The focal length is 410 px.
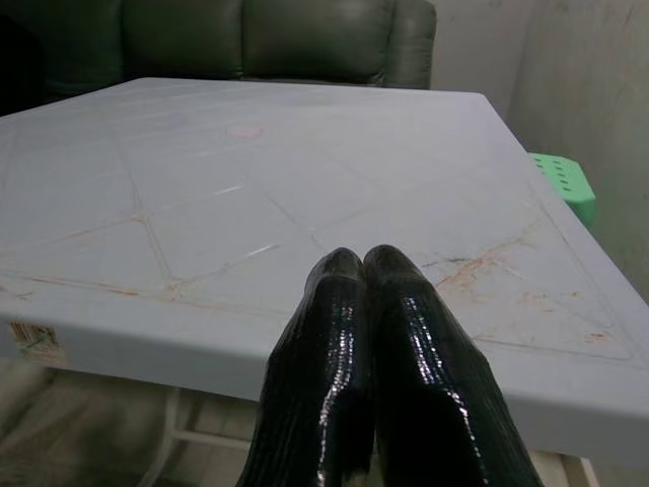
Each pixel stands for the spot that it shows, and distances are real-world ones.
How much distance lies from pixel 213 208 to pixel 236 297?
0.131 metres

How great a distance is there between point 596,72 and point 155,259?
111.6 centimetres

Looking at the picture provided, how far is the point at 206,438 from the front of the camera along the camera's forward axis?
896 mm

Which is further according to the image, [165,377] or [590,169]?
[590,169]

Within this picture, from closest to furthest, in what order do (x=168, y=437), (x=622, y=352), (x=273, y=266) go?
(x=622, y=352) < (x=273, y=266) < (x=168, y=437)

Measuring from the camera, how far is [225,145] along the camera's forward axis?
515 millimetres

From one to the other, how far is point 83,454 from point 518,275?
0.999 m

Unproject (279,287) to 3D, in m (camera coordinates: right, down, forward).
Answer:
(-0.030, 0.032, 0.266)

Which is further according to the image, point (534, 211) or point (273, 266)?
point (534, 211)

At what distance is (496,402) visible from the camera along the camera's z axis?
6.1 cm

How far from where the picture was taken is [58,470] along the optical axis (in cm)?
86.0

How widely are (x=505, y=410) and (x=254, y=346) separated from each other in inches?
6.97

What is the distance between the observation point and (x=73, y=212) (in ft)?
1.161

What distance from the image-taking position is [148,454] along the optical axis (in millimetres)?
890

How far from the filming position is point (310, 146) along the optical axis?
517 millimetres

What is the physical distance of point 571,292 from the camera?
26.6 centimetres

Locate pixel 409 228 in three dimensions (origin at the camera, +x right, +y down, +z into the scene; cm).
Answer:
(6.9, -0.8, 33.9)

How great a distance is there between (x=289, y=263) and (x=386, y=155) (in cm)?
25.3

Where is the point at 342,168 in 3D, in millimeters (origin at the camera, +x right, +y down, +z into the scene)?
(19, -76, 453)

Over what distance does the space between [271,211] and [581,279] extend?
0.790ft

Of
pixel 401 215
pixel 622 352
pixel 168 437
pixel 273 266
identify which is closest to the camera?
pixel 622 352

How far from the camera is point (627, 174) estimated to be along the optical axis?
841 mm

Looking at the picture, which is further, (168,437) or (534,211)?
(168,437)
